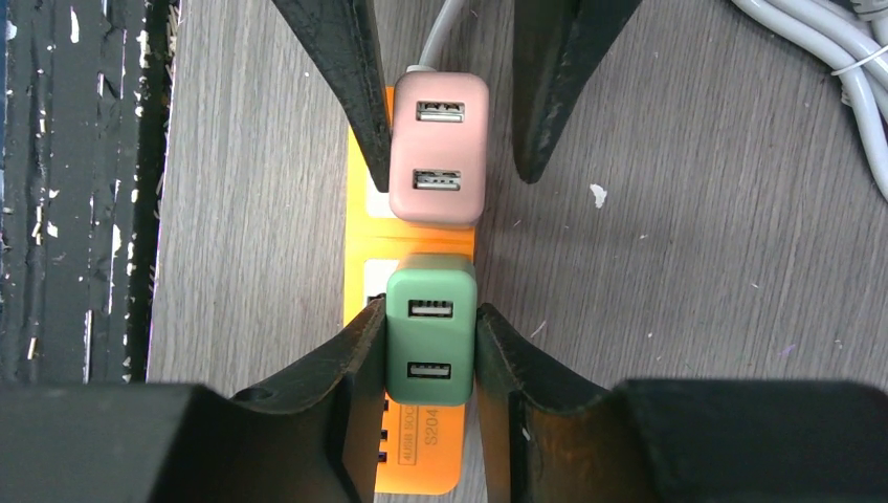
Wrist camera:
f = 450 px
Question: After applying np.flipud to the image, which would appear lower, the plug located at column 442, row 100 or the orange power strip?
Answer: the plug

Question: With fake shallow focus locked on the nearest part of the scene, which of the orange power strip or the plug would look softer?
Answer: the orange power strip

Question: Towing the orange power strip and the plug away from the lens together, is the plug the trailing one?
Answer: yes

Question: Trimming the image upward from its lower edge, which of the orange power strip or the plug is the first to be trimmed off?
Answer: the orange power strip

